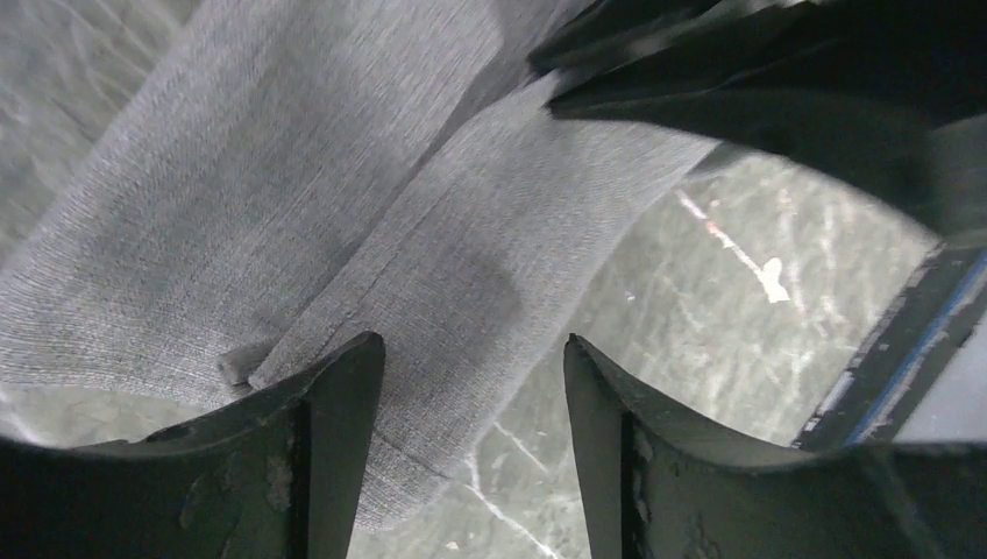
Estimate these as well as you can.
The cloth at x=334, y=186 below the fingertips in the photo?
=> no
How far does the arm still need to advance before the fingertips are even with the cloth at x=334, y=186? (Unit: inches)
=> 1.5 inches
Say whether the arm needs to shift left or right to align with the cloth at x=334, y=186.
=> left
